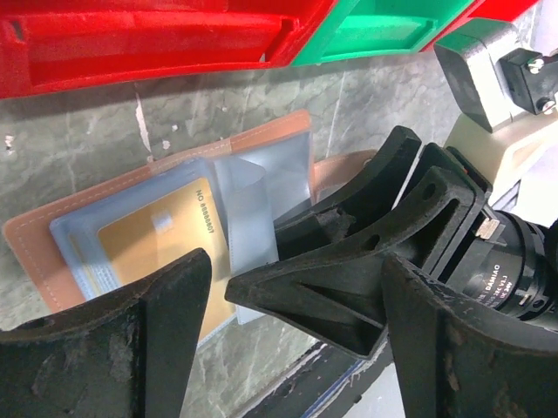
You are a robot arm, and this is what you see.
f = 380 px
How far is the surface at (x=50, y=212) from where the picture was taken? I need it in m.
0.154 m

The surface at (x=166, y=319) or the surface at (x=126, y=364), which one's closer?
the surface at (x=126, y=364)

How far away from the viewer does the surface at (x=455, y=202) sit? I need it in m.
0.145 m

